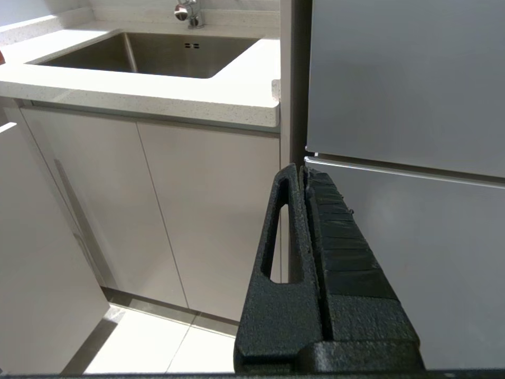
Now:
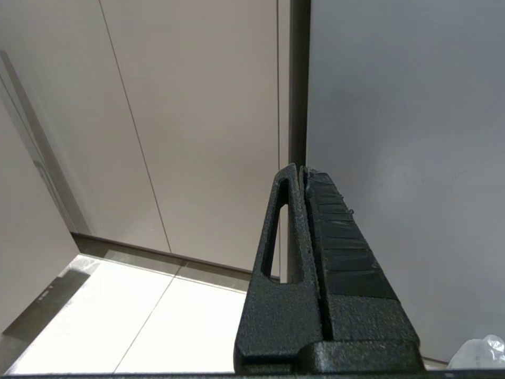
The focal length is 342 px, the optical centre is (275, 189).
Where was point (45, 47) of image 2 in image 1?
[91, 160]
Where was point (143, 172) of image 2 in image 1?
[168, 249]
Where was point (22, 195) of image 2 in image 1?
[68, 270]
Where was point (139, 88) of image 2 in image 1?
[167, 194]
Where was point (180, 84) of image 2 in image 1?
[201, 196]
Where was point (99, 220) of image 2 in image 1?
[124, 276]
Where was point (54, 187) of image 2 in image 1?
[88, 252]
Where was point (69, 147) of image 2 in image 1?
[105, 227]
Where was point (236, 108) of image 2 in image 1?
[245, 215]
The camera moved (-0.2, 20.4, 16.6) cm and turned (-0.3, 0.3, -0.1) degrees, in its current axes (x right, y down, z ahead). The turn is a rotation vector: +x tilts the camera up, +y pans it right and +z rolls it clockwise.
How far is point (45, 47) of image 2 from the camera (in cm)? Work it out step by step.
Same point in image 1: (91, 160)
Lens distortion: small
Corrected for the turn = (91, 160) rotated by (0.3, -0.3, 0.1) degrees = (89, 158)
Parallax in y = 158 - 47 = 111 px
Pixels from centre = 158 - 189 = -31 px
Depth = (focal length · move down - pixels from centre · move ahead) / parallax = (342 · 20.4 - (-31) · 16.6) / 111 = (6976.8 - (-514.6)) / 111 = 7491.4 / 111 = 67.5 cm
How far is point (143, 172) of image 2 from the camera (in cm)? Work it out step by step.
Same point in image 1: (168, 249)
Lens distortion: small
Corrected for the turn = (168, 249) rotated by (0.3, -0.3, 0.1) degrees = (166, 247)
Parallax in y = 247 - 172 = 75 px
Pixels from centre = 247 - 189 = 58 px
Depth = (focal length · move down - pixels from centre · move ahead) / parallax = (342 · 20.4 - 58 · 16.6) / 75 = (6976.8 - 962.8) / 75 = 6014 / 75 = 80.2 cm
